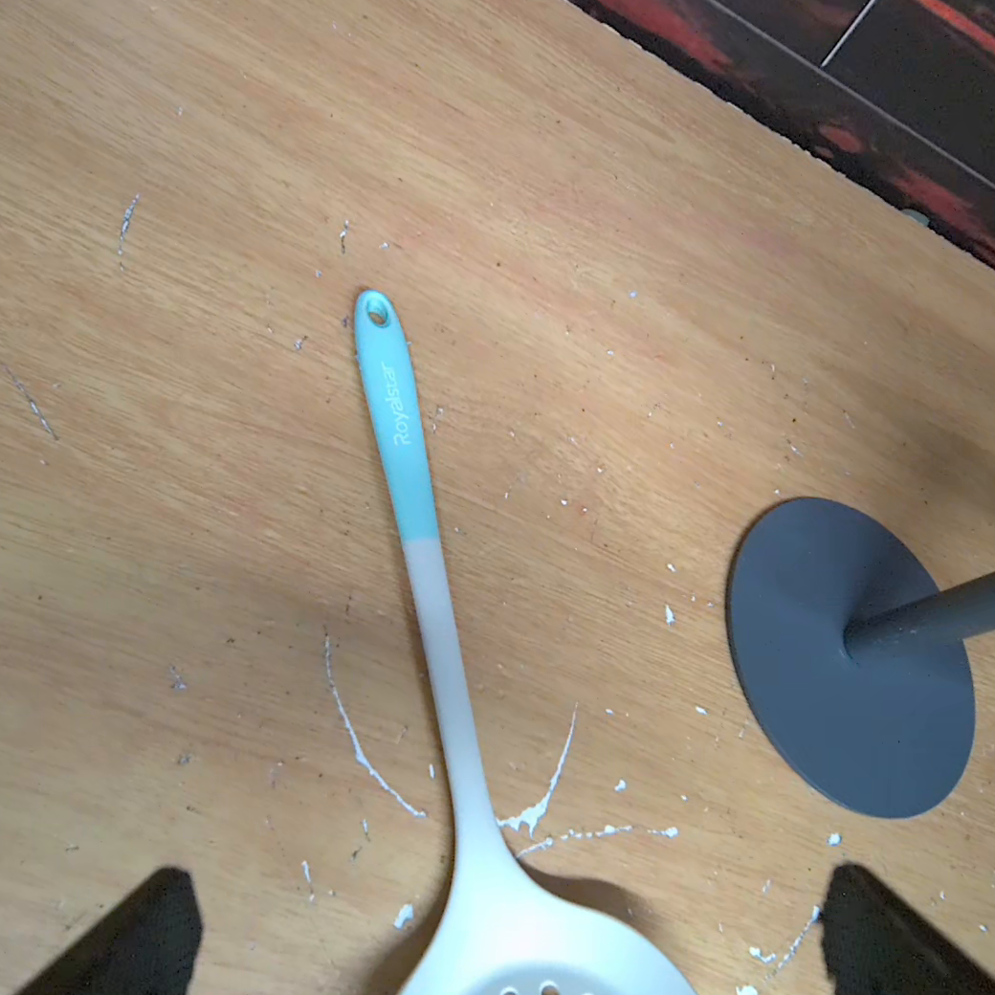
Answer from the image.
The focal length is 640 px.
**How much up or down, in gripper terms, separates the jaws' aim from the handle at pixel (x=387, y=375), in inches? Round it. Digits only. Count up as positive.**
+1

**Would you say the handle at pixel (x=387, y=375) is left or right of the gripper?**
left

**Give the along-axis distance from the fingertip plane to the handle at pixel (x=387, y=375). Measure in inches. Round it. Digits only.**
8

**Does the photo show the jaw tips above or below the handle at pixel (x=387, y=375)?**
below

